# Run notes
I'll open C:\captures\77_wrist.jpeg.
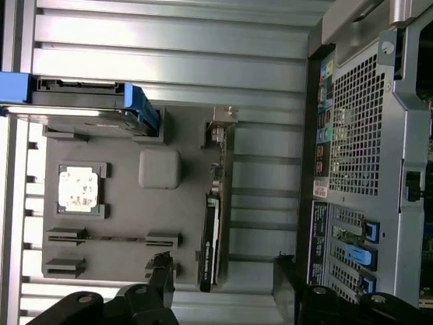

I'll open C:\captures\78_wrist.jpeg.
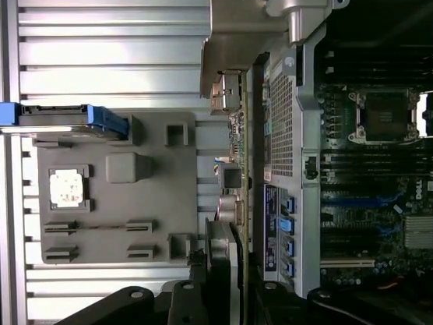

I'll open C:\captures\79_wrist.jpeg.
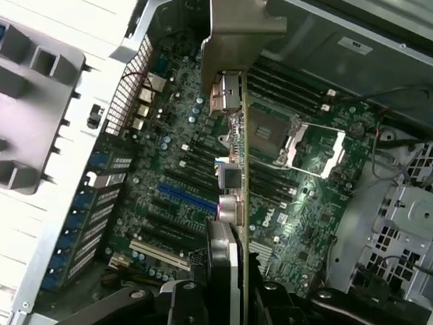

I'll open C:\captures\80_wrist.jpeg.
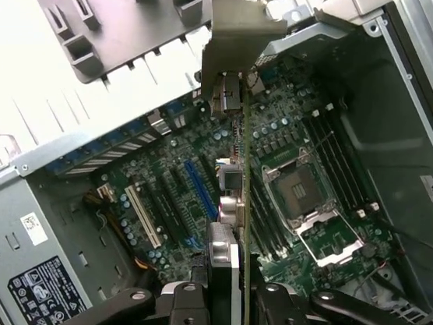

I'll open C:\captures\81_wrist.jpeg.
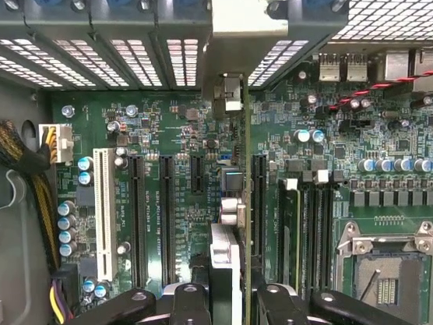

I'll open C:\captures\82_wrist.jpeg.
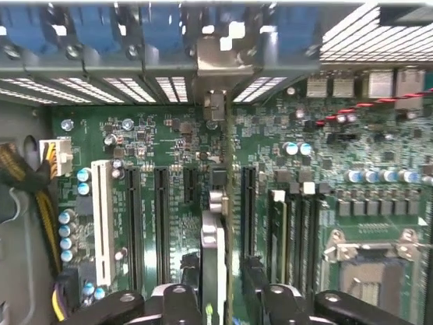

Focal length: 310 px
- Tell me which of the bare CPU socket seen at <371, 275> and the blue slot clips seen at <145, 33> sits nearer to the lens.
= blue slot clips
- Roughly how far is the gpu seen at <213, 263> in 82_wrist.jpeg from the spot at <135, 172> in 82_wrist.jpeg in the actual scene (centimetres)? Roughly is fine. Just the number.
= 9
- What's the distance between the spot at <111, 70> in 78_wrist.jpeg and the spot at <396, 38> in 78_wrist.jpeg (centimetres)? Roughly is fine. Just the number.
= 38
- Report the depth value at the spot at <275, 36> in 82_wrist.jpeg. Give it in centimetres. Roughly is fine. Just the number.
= 11
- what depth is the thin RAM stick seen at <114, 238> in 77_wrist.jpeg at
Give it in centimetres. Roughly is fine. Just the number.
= 34
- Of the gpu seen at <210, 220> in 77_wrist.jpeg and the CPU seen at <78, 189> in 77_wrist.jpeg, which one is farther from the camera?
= CPU
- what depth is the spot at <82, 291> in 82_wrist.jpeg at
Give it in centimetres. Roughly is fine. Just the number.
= 21
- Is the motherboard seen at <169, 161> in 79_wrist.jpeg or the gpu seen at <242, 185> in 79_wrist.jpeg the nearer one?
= gpu
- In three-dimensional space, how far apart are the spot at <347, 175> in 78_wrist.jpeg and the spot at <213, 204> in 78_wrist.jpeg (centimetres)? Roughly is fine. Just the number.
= 19
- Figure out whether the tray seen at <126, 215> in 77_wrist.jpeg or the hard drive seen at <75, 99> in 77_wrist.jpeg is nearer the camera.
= hard drive
